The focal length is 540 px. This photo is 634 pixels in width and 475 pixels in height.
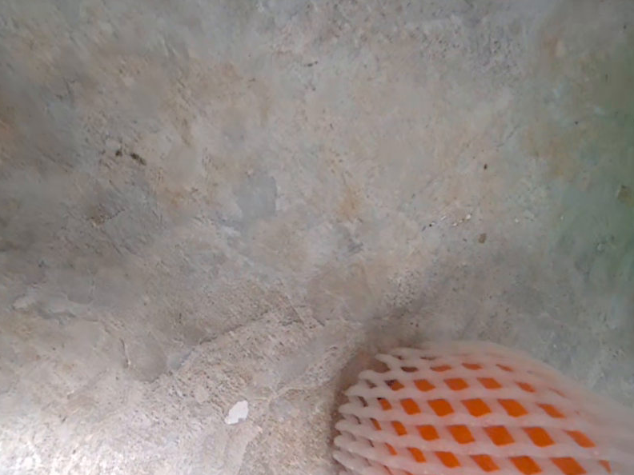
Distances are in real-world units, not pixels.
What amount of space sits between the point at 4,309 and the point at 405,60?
5.54 inches

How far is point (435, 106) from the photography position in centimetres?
20.2

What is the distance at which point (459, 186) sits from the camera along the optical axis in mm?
215

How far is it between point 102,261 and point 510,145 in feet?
0.517

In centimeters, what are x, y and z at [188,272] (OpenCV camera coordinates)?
(-3.7, 0.9, 15.1)

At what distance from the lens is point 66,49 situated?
124 millimetres

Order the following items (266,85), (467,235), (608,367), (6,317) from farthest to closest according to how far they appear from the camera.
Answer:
(608,367), (467,235), (266,85), (6,317)

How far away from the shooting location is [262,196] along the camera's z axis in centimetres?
16.4

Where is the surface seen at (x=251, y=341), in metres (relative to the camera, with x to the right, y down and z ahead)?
(-0.021, 0.031, 0.167)

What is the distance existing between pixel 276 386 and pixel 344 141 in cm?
7.6

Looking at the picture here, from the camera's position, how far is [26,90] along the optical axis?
0.119 meters

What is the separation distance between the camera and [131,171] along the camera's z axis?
137 mm

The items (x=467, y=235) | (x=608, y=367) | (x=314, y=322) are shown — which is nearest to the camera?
(x=314, y=322)

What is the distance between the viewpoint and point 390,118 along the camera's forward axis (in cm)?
19.0

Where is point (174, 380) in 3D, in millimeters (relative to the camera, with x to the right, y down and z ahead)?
(-42, 40, 151)

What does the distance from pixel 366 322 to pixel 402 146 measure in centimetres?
5.6

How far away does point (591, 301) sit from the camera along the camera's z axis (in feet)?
0.912

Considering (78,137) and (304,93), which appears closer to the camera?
(78,137)

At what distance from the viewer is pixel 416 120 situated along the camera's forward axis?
198 millimetres

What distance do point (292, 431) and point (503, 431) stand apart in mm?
62

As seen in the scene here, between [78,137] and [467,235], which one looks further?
[467,235]

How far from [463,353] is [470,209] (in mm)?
50

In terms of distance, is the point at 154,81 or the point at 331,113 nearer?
the point at 154,81
